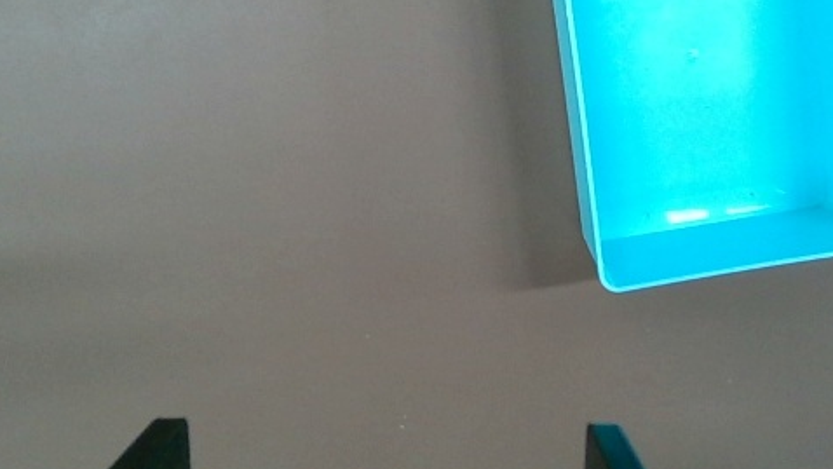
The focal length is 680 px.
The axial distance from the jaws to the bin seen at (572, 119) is 401 millimeters.
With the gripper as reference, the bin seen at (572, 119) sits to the right.
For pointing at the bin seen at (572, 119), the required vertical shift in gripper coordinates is up.
